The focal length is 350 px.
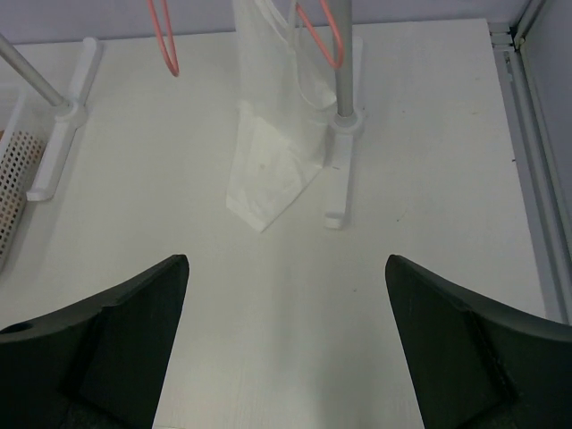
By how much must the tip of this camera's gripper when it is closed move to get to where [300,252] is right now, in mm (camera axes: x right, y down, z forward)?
(18, 30, 358)

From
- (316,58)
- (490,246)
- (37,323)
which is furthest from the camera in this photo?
(316,58)

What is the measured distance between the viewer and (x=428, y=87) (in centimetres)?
59.5

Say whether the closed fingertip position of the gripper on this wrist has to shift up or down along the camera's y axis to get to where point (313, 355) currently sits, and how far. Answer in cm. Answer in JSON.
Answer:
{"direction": "down", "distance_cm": 15.8}

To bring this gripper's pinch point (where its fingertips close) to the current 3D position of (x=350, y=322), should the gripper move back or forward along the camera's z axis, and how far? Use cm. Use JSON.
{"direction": "forward", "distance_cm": 31.4}

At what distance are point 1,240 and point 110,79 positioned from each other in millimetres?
361

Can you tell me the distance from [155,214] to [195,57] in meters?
0.337

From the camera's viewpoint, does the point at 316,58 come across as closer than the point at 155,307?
No

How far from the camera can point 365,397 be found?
42.7 centimetres

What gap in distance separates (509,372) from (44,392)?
8.8 cm

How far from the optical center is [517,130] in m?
0.554

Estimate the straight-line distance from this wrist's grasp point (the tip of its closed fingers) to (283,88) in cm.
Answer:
33.5

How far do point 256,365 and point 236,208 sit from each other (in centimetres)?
22.7

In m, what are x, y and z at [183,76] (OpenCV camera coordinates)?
(-0.204, -0.274, 0.672)

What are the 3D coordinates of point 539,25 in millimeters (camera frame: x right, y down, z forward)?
(431, -333, 598)

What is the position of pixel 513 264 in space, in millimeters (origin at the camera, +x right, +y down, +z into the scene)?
(302, 62, 468)

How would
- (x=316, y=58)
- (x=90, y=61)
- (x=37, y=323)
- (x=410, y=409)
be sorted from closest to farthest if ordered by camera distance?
(x=37, y=323)
(x=410, y=409)
(x=316, y=58)
(x=90, y=61)

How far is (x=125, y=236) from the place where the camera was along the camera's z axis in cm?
55.2

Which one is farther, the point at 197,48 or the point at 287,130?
the point at 197,48

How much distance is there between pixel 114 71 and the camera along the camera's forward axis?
27.58 inches

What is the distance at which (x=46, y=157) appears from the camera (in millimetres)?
607

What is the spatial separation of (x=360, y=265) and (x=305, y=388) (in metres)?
0.176

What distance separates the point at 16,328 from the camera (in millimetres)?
76

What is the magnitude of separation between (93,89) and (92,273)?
38.3cm

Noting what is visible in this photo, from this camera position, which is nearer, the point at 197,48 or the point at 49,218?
the point at 49,218

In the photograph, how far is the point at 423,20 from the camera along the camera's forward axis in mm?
655

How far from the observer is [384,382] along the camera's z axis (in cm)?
43.1
